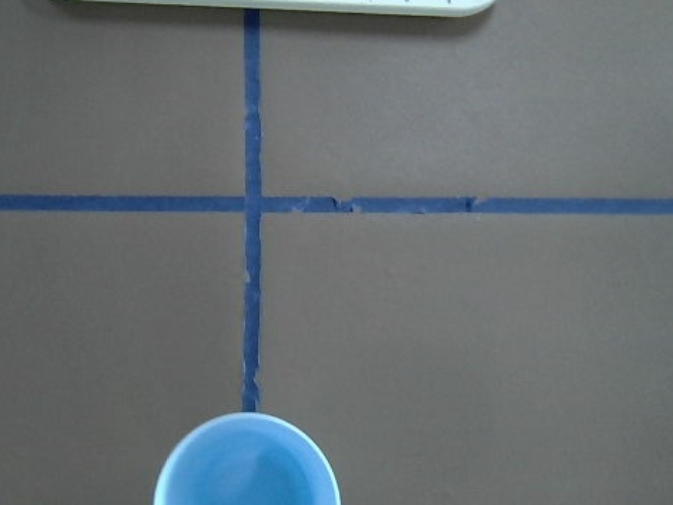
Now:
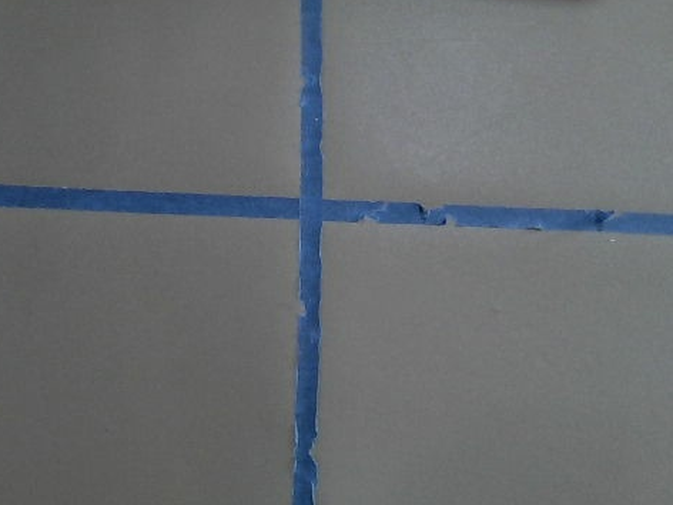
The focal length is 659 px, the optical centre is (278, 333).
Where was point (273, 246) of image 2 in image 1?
[225, 232]
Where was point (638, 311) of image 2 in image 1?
[497, 270]
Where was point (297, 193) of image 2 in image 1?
[242, 193]
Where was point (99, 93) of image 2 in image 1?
[97, 125]
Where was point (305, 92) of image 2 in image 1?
[248, 118]
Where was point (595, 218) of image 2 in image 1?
[465, 203]
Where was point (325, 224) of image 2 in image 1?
[264, 215]
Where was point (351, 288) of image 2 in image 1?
[283, 261]
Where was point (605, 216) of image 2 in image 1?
[472, 201]
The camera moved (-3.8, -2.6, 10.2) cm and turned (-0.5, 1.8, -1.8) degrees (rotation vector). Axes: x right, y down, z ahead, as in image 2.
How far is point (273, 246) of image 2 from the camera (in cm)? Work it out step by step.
Match in image 1: (225, 232)
Lens distortion: small
With the camera's turn undone = (225, 232) rotated by (0.5, -1.8, 1.8) degrees = (207, 224)
Disparity in x = 207 − 273 = -66 px
Pixels from centre = 207 − 278 = -71 px
Depth = (focal length × move right − pixels from centre × move ahead) ÷ disparity = (659 × (-3.8) − (-71) × 10.2) ÷ (-66) = (-2504.2 − (-724.2)) ÷ (-66) = -1780 ÷ (-66) = 27.0 cm
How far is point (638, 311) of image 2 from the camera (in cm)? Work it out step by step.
Match in image 1: (497, 270)
Lens distortion: small
With the camera's turn undone = (497, 270) rotated by (0.5, -1.8, 1.8) degrees = (476, 271)
Disparity in x = 476 − 638 = -162 px
Pixels from centre = 476 − 278 = 198 px
Depth = (focal length × move right − pixels from centre × move ahead) ÷ disparity = (659 × (-3.8) − 198 × 10.2) ÷ (-162) = (-2504.2 − 2019.6) ÷ (-162) = -4523.8 ÷ (-162) = 27.9 cm
